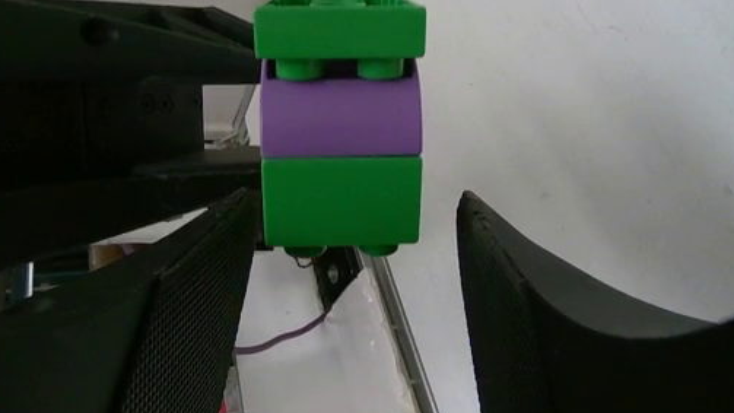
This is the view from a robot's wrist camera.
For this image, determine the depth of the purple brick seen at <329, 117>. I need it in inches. 4.3
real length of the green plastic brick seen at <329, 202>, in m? 0.031
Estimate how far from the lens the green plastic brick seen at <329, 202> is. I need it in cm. 11.4
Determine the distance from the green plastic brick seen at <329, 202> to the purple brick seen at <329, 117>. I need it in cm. 1.7
